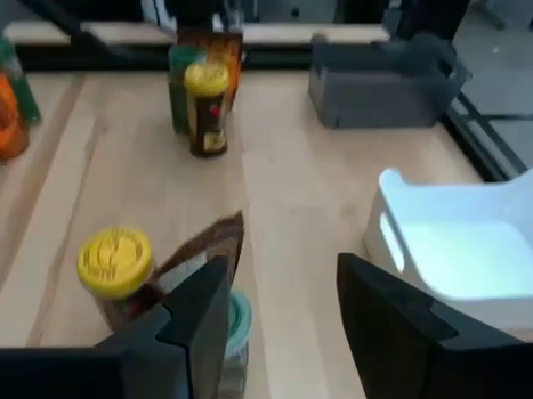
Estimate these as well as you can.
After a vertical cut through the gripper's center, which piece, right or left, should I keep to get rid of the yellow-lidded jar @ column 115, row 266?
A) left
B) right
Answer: B)
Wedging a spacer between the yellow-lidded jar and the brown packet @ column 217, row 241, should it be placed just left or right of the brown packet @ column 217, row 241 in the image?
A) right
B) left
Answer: B)
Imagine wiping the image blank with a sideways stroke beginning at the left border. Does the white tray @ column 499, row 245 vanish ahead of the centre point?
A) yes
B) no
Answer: B)
